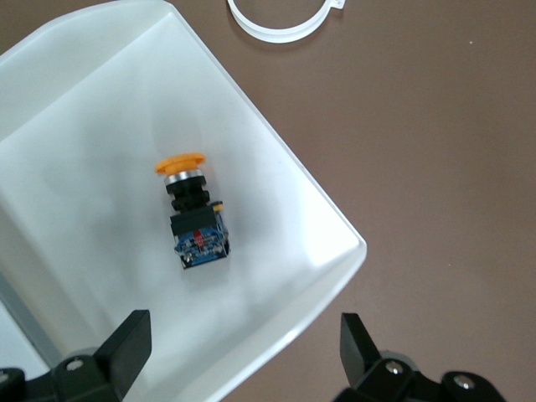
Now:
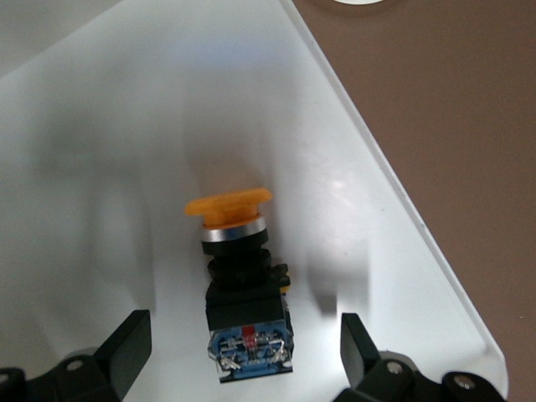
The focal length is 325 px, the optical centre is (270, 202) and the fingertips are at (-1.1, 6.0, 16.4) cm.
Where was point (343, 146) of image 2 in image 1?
[250, 127]
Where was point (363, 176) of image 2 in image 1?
[265, 144]
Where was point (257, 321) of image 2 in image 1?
[201, 227]
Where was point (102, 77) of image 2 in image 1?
[103, 104]
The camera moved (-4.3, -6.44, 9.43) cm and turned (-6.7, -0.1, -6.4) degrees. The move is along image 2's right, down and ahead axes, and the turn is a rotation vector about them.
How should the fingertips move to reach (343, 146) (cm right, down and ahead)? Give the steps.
Match in image 1: (250, 127)
Lens distortion: small
Corrected for the turn = (250, 127) rotated by (6.7, 0.1, 6.4) degrees = (261, 84)
Shift in x = 261 − 343 = -82 px
Pixels from centre = 261 − 270 = -9 px
Depth = (focal length × move right − pixels from centre × move ahead) ÷ shift = (325 × (-4.3) − (-9) × 9.43) ÷ (-82) = (-1397.5 − (-84.87)) ÷ (-82) = -1312.63 ÷ (-82) = 16.0 cm
Right of the camera = (x − centre x) × depth ÷ focal length = (343 − 270) × 16.0 ÷ 325 = 3.6 cm
Down from the camera = (y − centre y) × depth ÷ focal length = (146 − 202) × 16.0 ÷ 325 = -2.8 cm
Offset = (right, down, depth) − fingertips = (3.6, -2.8, 16.0) − (-1.1, 6.0, 16.4) = (4.7, -8.8, -0.4) cm
If I closed now, would that point be between the fingertips? no
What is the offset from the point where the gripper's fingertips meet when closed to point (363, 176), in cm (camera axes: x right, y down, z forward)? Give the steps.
Match in image 1: (265, 144)
Lens distortion: small
Corrected for the turn = (265, 144) rotated by (6.7, 0.1, 6.4) degrees = (274, 104)
Shift in x = 274 − 363 = -89 px
Pixels from centre = 274 − 270 = 4 px
Depth = (focal length × move right − pixels from centre × move ahead) ÷ shift = (325 × (-4.3) − 4 × 9.43) ÷ (-89) = (-1397.5 − 37.72) ÷ (-89) = -1435.22 ÷ (-89) = 16.1 cm
Right of the camera = (x − centre x) × depth ÷ focal length = (363 − 270) × 16.1 ÷ 325 = 4.6 cm
Down from the camera = (y − centre y) × depth ÷ focal length = (176 − 202) × 16.1 ÷ 325 = -1.3 cm
Offset = (right, down, depth) − fingertips = (4.6, -1.3, 16.1) − (-1.1, 6.0, 16.4) = (5.7, -7.3, -0.3) cm
If I closed now, would that point be between the fingertips? no
